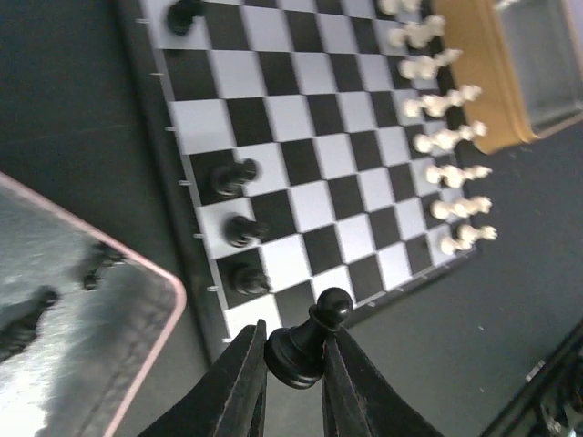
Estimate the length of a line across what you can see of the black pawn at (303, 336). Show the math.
True size ≈ 2.4 cm
Opposite edges: (283, 382), (325, 289)
Size in pixels = √((325 − 283)² + (382 − 289)²) = 102 px
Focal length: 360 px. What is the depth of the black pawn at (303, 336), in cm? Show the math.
Depth = focal length × true size / size in pixels = 360 × 2.4 / 102 = 8.5 cm
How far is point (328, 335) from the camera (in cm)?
8.7
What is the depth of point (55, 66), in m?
0.191
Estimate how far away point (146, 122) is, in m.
0.204
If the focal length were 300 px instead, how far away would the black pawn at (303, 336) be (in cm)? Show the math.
Depth = focal length × true size / size in pixels = 300 × 2.4 / 102 = 7.1 cm
